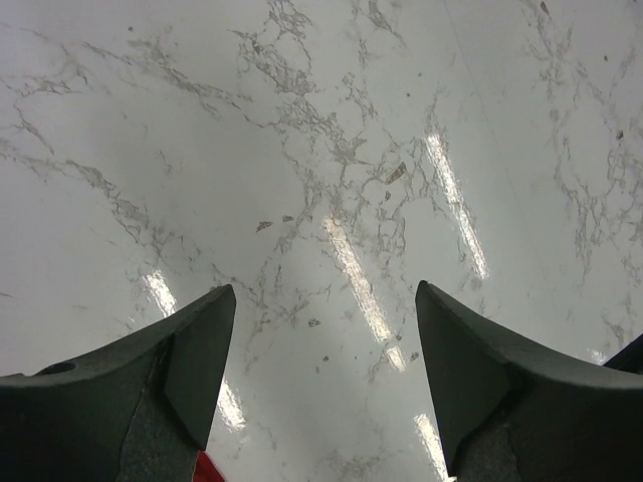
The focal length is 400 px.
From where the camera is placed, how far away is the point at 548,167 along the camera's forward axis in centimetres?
40.3

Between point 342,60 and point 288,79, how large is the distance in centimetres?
5.0

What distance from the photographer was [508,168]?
0.388 m

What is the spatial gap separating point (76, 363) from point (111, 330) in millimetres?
236

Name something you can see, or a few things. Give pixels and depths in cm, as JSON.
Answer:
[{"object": "shiny desk", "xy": [332, 181], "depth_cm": 33.1}]

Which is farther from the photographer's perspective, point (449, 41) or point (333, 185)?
point (449, 41)

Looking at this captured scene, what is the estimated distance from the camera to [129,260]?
0.939 feet

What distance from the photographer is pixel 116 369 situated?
7.2 cm

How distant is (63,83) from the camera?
0.879ft

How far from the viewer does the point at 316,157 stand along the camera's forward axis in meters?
0.327

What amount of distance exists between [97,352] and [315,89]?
0.286 meters

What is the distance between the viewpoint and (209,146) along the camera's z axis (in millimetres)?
300

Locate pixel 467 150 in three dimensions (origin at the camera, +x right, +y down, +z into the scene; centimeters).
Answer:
(13.3, -8.8, 37.2)

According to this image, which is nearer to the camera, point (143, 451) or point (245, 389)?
point (143, 451)

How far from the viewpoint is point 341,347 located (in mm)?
342

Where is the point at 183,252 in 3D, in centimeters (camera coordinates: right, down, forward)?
(-10.9, 0.7, 29.8)

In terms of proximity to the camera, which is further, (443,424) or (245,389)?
(245,389)

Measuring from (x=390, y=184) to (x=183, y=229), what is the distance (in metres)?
0.177
